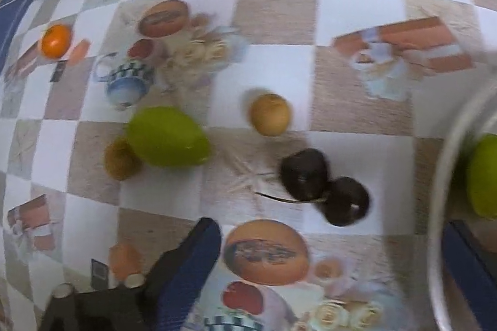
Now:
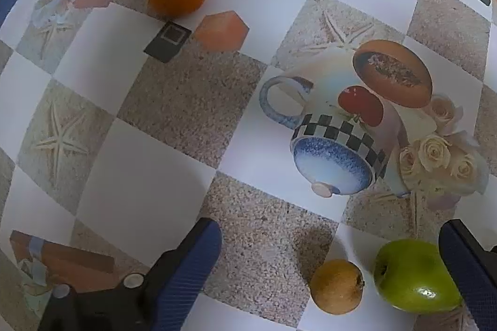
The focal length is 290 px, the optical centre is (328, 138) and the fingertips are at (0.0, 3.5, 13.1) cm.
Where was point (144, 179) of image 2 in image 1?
[54, 142]
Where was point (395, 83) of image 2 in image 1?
[163, 24]
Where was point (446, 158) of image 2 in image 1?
[200, 51]
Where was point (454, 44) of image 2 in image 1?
out of view
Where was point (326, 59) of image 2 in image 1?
[123, 35]
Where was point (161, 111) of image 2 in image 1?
[58, 105]
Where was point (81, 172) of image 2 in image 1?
[31, 155]
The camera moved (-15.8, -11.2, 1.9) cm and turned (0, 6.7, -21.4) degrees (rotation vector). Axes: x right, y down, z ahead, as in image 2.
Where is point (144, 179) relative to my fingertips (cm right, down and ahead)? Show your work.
In image 1: (54, 142)
Lens distortion: too large to triangulate
Estimated depth: about 12.4 cm
Right of the camera: about -9.3 cm
Down from the camera: about 2.1 cm
From the fingertips = (right, down, depth) - fingertips = (-9.3, 2.1, 12.4) - (0.0, 3.5, 13.1) = (-9.3, -1.4, -0.7) cm
Would the fingertips close on that exact spot? no
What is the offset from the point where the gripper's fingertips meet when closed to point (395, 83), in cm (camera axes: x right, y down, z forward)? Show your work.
In image 1: (163, 24)
Lens distortion: too large to triangulate
Estimated depth: about 16.7 cm
Right of the camera = (x - centre x) * depth / focal length = (395 - 328) * 16.7 / 290 = 3.9 cm
Down from the camera = (y - centre y) * depth / focal length = (83 - 138) * 16.7 / 290 = -3.2 cm
From the fingertips = (right, down, depth) - fingertips = (3.9, -3.2, 16.7) - (0.0, 3.5, 13.1) = (3.9, -6.7, 3.6) cm
Would the fingertips close on that exact spot? no
